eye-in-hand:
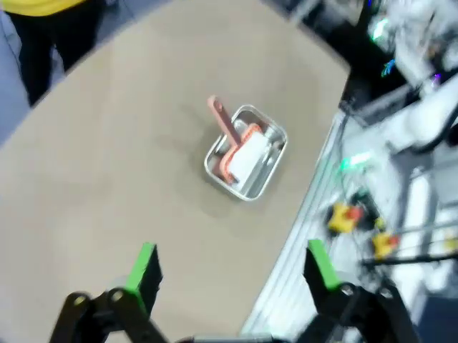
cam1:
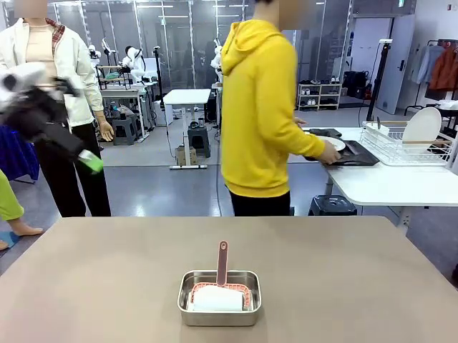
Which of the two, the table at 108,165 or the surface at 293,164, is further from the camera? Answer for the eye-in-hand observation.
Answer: The surface at 293,164 is farther.
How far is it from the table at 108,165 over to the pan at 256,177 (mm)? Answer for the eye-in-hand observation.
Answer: Looks like 296 mm.
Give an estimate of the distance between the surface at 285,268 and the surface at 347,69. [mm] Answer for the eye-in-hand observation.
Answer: 703 mm or so.
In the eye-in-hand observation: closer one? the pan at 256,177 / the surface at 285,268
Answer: The closer one is the pan at 256,177.
